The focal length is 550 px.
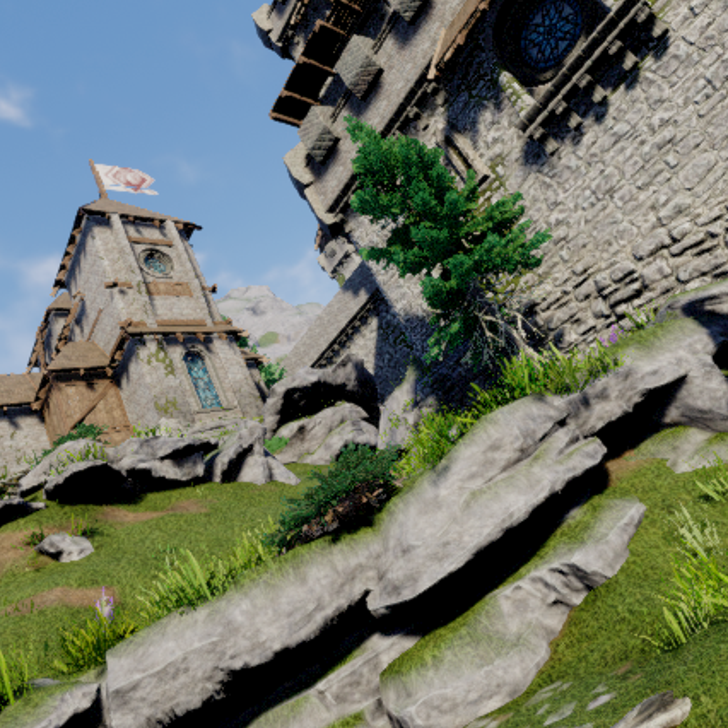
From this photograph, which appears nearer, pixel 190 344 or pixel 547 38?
pixel 547 38

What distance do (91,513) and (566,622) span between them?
13.2m

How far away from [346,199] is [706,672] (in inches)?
788

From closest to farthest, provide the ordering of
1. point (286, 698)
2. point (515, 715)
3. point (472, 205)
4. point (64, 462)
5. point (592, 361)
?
point (515, 715) < point (286, 698) < point (592, 361) < point (472, 205) < point (64, 462)

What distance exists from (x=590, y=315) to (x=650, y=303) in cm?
162

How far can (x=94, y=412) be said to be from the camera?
29.2 m

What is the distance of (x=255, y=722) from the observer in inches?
269

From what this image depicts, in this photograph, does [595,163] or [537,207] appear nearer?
[595,163]

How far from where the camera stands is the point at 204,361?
3173 centimetres

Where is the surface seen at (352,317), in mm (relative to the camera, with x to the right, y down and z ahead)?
(-706, -3481, 40570)

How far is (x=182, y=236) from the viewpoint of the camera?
36641 mm

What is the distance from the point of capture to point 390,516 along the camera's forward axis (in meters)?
7.34

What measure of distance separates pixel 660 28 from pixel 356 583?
14726 millimetres

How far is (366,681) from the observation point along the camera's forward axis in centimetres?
674

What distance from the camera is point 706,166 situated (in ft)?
41.9

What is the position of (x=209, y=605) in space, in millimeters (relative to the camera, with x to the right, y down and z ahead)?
(-1942, 3072, 7086)

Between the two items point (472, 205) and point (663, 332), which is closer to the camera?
point (663, 332)

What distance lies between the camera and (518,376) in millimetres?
8326

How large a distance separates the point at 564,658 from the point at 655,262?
422 inches

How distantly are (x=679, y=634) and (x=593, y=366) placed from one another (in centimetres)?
508

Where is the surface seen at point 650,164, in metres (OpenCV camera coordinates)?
(7.41, -5.13, 13.67)

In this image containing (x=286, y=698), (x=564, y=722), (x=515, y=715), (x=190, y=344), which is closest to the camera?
(x=564, y=722)

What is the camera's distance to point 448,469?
737 centimetres
